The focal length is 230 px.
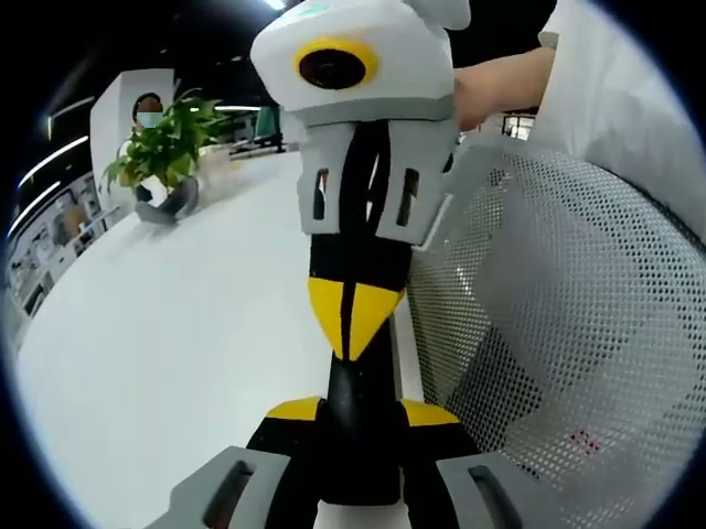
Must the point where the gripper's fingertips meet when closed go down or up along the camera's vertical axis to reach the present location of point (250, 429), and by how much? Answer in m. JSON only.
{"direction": "down", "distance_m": 0.036}

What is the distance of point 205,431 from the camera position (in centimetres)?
9.9

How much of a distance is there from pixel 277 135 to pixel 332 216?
174.0 centimetres

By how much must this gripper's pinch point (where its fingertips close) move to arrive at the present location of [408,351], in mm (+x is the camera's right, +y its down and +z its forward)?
(32, -4, 30)

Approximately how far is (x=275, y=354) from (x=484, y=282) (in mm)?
166

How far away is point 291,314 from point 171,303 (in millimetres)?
149

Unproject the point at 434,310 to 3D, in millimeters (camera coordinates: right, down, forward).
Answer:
(59, 23, 193)

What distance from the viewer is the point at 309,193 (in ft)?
0.364

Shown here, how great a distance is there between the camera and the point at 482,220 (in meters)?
0.183

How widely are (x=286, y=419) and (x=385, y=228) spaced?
94 millimetres

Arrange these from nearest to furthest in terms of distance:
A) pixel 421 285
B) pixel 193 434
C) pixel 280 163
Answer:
1. pixel 193 434
2. pixel 421 285
3. pixel 280 163

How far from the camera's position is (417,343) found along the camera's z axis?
0.184 m

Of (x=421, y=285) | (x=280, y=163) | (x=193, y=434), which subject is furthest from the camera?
(x=280, y=163)

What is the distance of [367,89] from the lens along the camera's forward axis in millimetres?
66

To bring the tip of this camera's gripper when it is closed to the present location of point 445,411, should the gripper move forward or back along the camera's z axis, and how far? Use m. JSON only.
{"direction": "back", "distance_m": 0.041}

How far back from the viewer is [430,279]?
0.212 m

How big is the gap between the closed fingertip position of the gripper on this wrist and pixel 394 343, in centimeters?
3.1

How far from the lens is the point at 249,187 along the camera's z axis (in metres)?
0.530

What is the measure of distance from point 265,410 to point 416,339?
12.8cm

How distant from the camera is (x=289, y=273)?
0.744 ft

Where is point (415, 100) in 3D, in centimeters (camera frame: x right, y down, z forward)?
(1.9, -7.0, 6.7)

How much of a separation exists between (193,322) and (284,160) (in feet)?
3.210

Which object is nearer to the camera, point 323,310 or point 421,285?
point 323,310

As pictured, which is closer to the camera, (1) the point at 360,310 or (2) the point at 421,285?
(1) the point at 360,310

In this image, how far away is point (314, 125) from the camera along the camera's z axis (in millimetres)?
96

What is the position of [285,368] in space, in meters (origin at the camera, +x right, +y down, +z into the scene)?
(-0.054, 0.057, 0.143)

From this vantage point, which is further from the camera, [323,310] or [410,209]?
[323,310]
